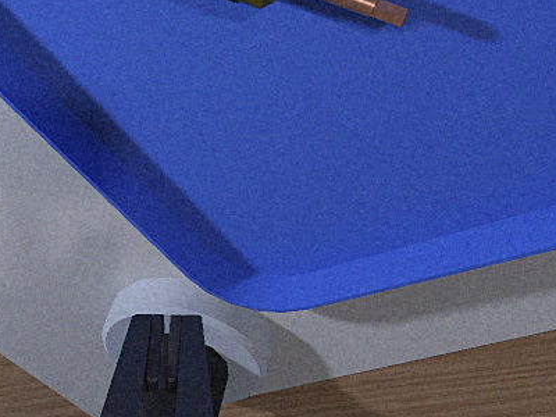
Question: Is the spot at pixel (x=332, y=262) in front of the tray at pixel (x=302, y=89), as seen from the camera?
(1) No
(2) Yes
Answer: 1

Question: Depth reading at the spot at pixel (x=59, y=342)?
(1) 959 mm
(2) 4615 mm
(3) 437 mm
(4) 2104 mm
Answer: 3

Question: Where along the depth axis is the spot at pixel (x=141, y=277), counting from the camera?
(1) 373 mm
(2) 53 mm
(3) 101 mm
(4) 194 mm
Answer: 1

